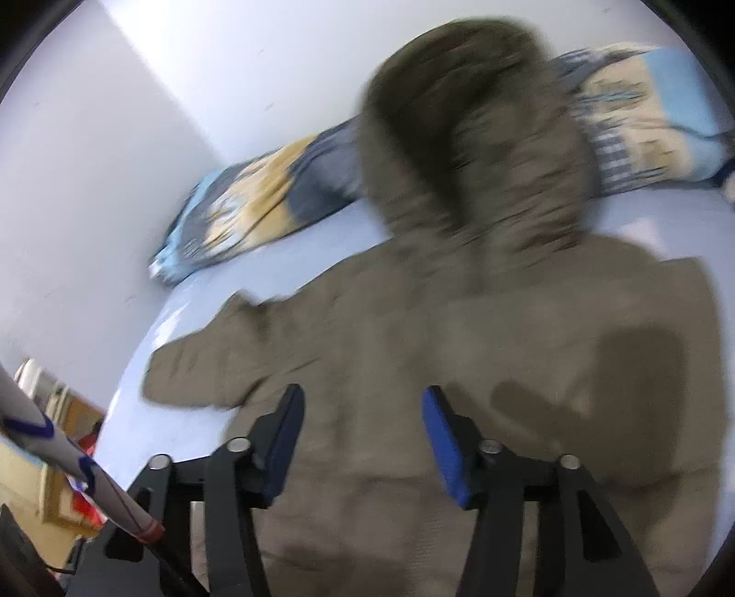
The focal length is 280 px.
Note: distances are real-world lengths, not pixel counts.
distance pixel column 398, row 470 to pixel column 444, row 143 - 361 mm
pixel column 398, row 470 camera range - 184 mm
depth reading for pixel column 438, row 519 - 152 mm
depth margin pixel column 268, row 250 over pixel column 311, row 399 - 360 mm
